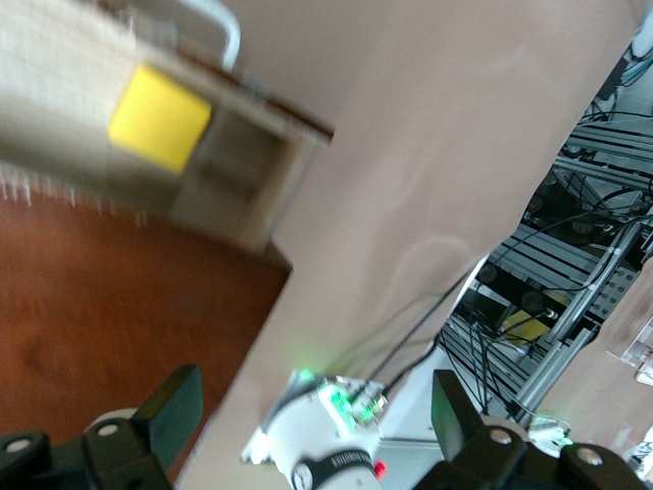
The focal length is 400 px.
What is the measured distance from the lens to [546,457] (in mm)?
103

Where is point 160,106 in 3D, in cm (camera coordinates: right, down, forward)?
(-10.8, -9.1, 25.2)

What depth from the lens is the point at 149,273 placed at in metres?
0.253

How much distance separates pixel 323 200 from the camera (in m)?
0.533

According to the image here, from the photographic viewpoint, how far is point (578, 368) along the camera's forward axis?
0.913 metres

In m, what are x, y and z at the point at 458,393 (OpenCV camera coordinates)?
(0.042, 0.047, 0.130)

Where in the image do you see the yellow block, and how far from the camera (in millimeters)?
(159, 119), 255 millimeters

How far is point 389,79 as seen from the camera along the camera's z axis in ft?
1.649

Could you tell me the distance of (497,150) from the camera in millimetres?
639

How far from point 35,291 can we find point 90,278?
0.094 feet

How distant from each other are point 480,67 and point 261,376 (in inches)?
21.83

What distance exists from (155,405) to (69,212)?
5.86 inches

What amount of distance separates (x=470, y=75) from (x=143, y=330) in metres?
0.529

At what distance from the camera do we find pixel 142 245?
0.801 ft

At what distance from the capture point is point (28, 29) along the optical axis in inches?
12.81

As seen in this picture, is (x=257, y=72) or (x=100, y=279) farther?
(x=257, y=72)

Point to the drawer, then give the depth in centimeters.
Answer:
(82,117), 36.4 centimeters

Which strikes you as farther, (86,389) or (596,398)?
(596,398)

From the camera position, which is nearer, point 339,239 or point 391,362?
point 339,239
